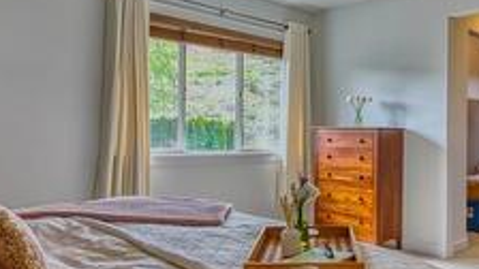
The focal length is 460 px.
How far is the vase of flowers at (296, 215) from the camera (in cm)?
167.4
